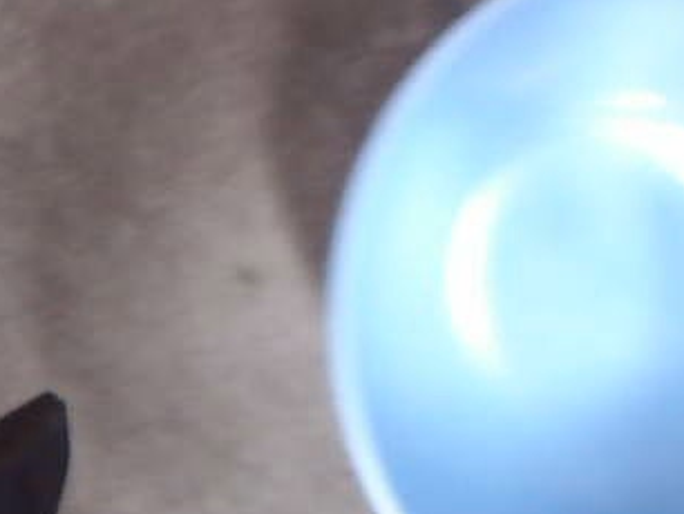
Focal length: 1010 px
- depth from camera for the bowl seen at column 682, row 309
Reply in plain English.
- Approximately 22.7 centimeters.
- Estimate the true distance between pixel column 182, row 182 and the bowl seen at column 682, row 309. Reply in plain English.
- About 11.5 centimeters.
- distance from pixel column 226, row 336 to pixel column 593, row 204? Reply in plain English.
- It comes to 8.6 centimeters.
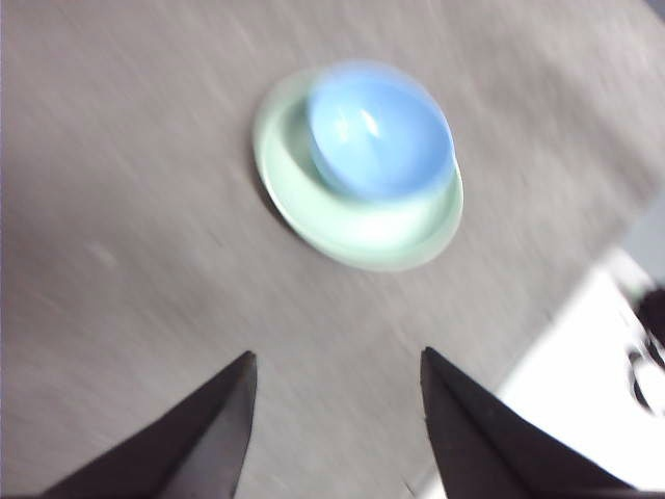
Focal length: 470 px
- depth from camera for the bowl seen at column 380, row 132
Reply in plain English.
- Approximately 46.5 centimeters.
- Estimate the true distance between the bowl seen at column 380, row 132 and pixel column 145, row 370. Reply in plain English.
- About 29.9 centimeters.
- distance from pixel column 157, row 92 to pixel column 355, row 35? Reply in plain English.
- It comes to 23.0 centimeters.
